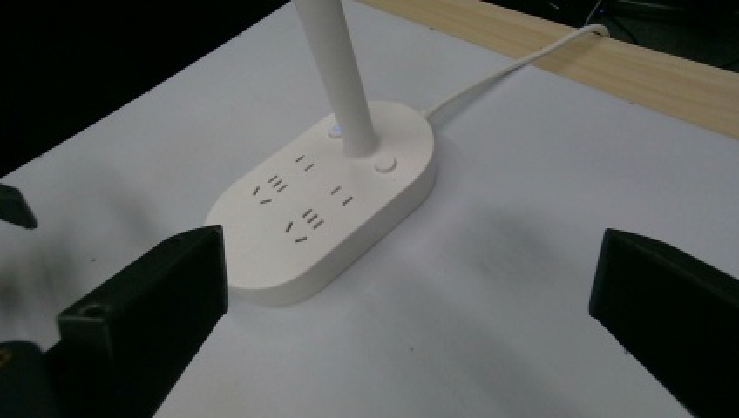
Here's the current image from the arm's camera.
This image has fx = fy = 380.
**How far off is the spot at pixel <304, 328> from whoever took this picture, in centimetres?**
23.3 cm.

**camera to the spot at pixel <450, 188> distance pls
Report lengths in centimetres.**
27.0 cm.

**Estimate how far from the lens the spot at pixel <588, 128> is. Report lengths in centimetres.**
27.6 cm.

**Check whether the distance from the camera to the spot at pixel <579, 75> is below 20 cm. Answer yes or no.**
No.

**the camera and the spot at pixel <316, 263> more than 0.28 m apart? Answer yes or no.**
No.

